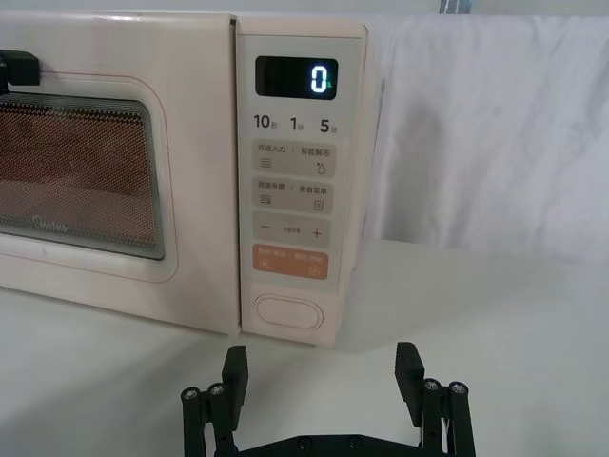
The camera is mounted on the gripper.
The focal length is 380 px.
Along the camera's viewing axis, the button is 0.304 meters out.
